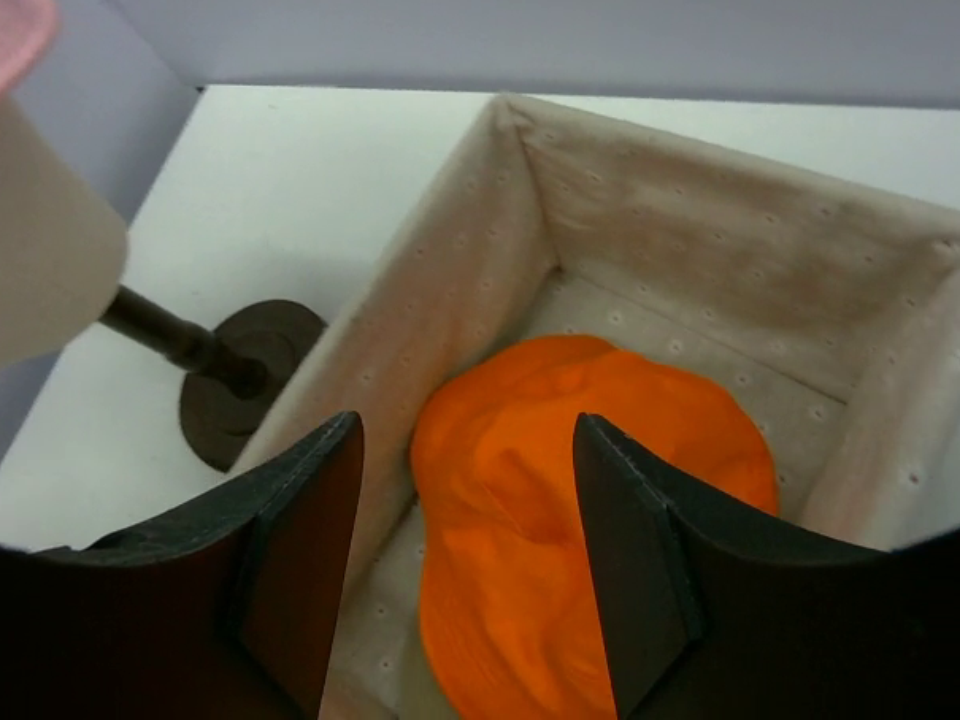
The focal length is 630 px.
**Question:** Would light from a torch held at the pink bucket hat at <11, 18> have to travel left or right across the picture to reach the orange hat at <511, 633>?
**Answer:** Right

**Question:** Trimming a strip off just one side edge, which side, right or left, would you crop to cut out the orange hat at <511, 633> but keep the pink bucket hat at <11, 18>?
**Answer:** Right

